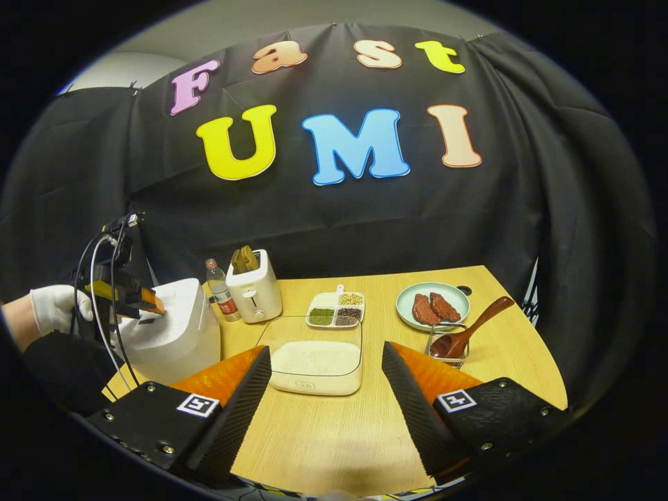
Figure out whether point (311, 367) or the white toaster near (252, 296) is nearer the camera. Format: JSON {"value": "point (311, 367)"}
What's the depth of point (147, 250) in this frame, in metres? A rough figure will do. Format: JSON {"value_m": 0.83}
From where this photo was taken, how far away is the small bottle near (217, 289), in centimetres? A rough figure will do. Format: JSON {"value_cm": 55}
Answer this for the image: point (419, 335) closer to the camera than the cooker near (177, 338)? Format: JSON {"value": false}
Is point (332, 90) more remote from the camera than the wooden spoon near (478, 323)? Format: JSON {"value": true}
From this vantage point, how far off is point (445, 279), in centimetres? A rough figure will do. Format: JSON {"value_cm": 66}
